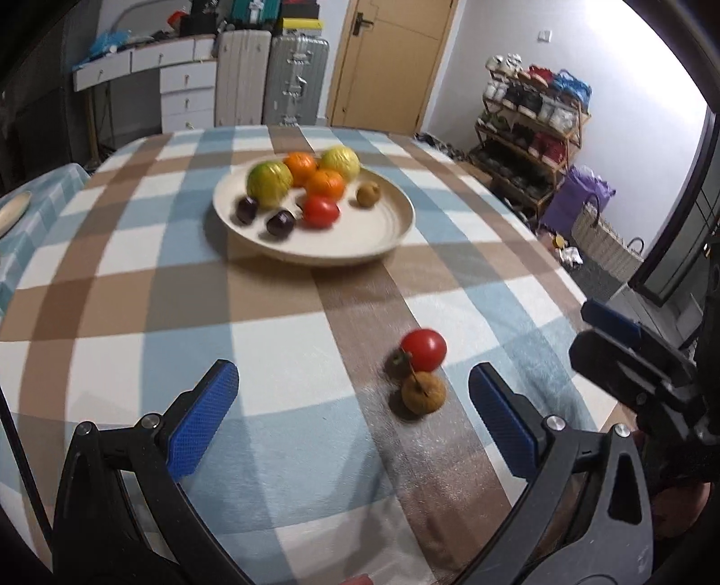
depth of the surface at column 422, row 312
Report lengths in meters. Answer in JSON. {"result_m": 0.21}
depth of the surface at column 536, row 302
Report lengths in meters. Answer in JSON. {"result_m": 0.26}
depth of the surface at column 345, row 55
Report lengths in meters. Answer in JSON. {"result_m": 1.63}
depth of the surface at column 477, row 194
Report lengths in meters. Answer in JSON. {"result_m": 0.43}
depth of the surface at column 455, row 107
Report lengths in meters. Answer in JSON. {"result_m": 1.95}
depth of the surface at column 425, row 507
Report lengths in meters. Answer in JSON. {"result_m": 0.11}
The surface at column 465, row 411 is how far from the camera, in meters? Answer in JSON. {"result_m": 0.16}
